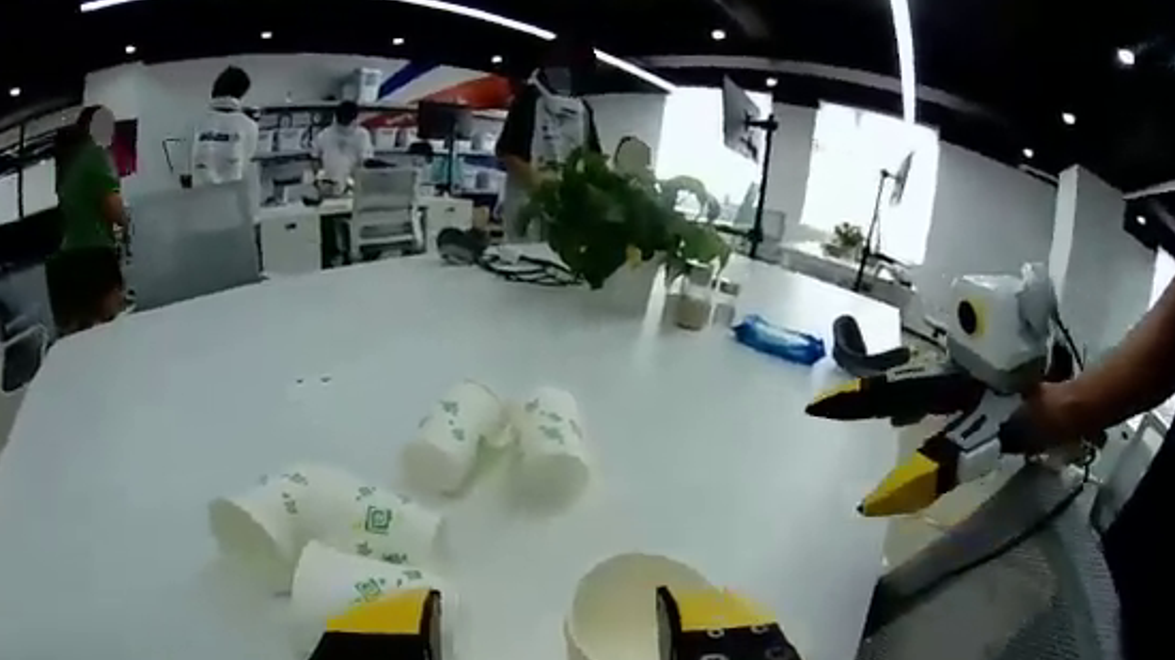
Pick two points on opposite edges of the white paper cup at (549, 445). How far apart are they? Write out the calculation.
Real span: about 5.3 cm
Endpoints: (519, 448), (585, 443)
Apparent span = sqrt((585 - 519)^2 + (448 - 443)^2) = 66 px
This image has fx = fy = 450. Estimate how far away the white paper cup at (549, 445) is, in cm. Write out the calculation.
Depth = focal length * real span / apparent span = 450 * 5.3 / 66 = 36.1 cm
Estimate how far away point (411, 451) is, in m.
0.346
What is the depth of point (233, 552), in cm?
23.5
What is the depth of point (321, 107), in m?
4.001
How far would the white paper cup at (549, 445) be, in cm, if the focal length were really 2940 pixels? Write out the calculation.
Depth = focal length * real span / apparent span = 2940 * 5.3 / 66 = 236.1 cm
